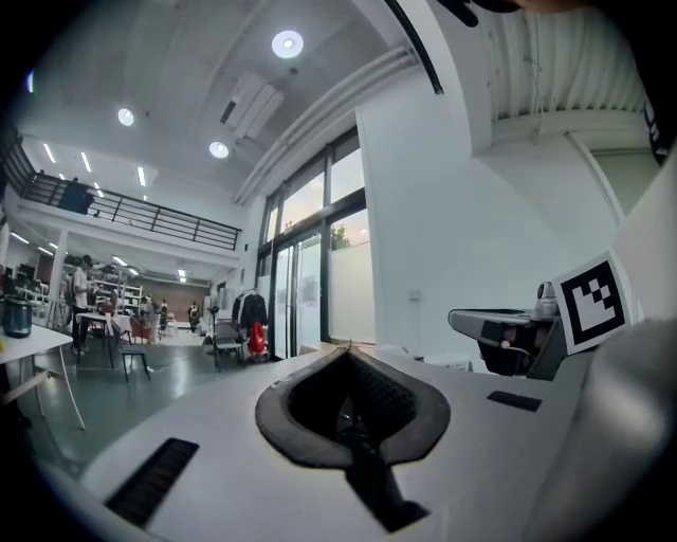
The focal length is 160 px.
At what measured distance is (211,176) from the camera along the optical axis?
382.3 cm

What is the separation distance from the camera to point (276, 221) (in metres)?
3.638

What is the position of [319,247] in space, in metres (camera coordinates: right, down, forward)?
(-0.363, -0.323, 2.529)

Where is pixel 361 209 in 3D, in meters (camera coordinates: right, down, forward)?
(0.259, -0.818, 2.166)

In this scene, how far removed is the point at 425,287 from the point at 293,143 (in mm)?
4071

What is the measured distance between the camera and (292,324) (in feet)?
8.455

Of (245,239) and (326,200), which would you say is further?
(245,239)

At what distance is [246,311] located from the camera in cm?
274.4

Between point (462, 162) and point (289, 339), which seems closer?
point (462, 162)

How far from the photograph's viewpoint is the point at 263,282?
3647mm

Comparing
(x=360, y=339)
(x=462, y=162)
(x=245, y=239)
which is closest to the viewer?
(x=462, y=162)

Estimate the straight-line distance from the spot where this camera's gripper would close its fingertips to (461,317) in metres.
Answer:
0.152

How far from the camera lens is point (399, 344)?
1248 mm

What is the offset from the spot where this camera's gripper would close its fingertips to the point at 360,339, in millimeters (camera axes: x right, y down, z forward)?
(204, 822, 1738)

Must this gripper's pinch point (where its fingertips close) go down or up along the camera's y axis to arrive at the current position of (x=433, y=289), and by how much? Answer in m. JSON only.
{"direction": "down", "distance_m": 0.122}

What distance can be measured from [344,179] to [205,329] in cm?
731.5

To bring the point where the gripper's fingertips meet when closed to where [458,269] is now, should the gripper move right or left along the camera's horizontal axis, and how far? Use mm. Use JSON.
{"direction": "right", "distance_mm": 868}

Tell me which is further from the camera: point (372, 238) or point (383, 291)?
point (372, 238)

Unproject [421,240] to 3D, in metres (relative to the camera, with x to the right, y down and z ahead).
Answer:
(0.669, -0.226, 1.277)

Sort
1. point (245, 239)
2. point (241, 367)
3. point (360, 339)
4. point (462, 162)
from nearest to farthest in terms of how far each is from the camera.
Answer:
point (462, 162) → point (360, 339) → point (241, 367) → point (245, 239)

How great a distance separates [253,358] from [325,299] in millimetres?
2052

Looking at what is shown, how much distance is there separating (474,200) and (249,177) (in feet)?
17.003

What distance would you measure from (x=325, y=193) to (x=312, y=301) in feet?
6.047

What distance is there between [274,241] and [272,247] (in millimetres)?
133

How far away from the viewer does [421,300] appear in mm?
1208

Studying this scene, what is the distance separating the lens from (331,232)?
248.3 cm

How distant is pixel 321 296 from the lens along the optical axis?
7.467ft
